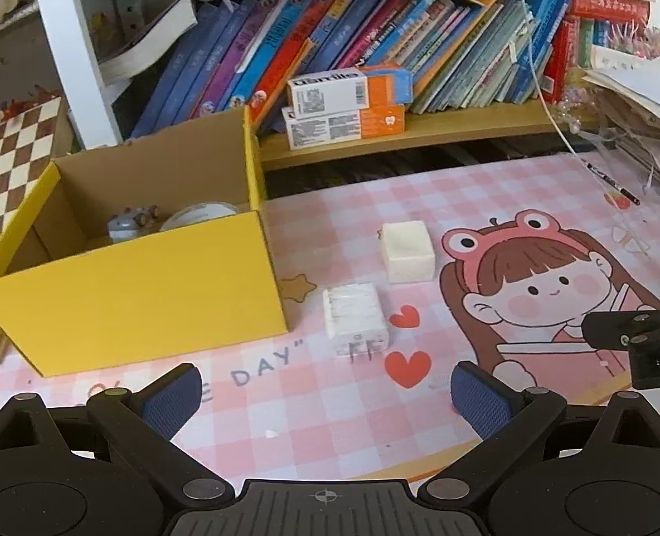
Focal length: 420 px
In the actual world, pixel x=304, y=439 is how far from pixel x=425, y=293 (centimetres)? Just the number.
15.9

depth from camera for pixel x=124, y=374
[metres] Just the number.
0.306

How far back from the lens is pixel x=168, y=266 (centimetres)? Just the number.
25.7

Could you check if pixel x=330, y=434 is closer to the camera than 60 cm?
yes

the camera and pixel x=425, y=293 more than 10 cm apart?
yes

